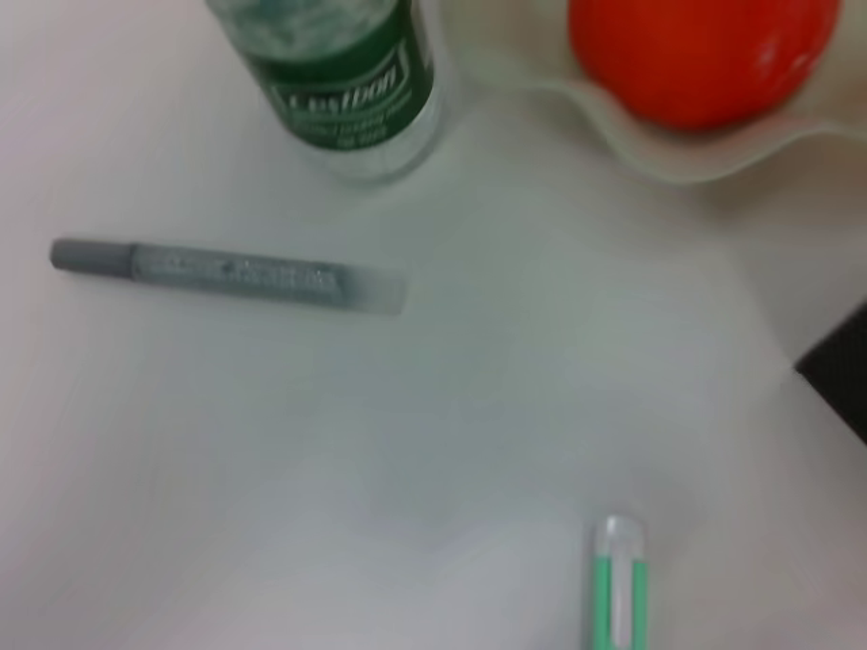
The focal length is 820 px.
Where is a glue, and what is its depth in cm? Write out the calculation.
Position in the image: (230, 271)
Endpoints: (51, 253), (403, 294)
Apparent size = √((403 − 51)² + (294 − 253)²) = 354 px
True size ≈ 13.2 cm
Distance from the camera = focal length × true size / apparent size = 820 × 13.2 / 354 = 30.6 cm
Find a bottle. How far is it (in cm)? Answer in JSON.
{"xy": [359, 75], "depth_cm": 24.3}
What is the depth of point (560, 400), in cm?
27.3
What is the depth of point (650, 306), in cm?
27.9
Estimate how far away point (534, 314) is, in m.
0.284
